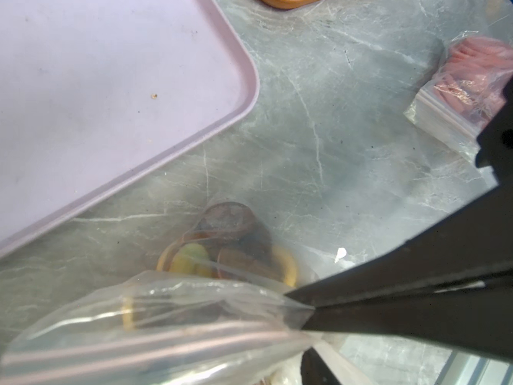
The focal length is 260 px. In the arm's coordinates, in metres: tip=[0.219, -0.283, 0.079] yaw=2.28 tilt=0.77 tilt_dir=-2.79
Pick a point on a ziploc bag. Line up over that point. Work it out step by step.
Ziploc bag: pixel (455, 104)
Going straight down, the gripper lands at: (204, 332)
Gap right in the picture ≈ 0.205 m
Gap up in the picture ≈ 0.164 m
Picture right, in the arm's axes = (cos(yaw), sin(yaw)) = (cos(2.28), sin(2.28)) = (-0.651, 0.759)
Picture up, in the arm's axes = (-sin(yaw), cos(yaw)) = (-0.759, -0.651)
Move = gap right × picture right + gap up × picture up = 0.205 × (-0.651, 0.759) + 0.164 × (-0.759, -0.651) = (-0.258, 0.049) m
New position = tip + move = (0.219, -0.283) + (-0.258, 0.049) = (-0.039, -0.234) m
Length of the move = √((-0.258)² + 0.049²) = 0.263 m
Already lined up (within 0.02 m)? 0.263 ≥ 0.02, so no
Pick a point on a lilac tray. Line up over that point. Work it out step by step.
Lilac tray: pixel (24, 122)
Going straight down, the gripper lands at: (204, 332)
Gap right in the picture ≈ -0.105 m
Gap up in the picture ≈ 0.108 m
Picture right, in the arm's axes = (cos(yaw), sin(yaw)) = (cos(2.28), sin(2.28)) = (-0.651, 0.759)
Picture up, in the arm's axes = (-sin(yaw), cos(yaw)) = (-0.759, -0.651)
Move = gap right × picture right + gap up × picture up = -0.105 × (-0.651, 0.759) + 0.108 × (-0.759, -0.651) = (-0.014, -0.150) m
New position = tip + move = (0.219, -0.283) + (-0.014, -0.150) = (0.205, -0.433) m
Length of the move = √((-0.014)² + (-0.150)²) = 0.151 m
Already lined up (within 0.02 m)? 0.151 ≥ 0.02, so no
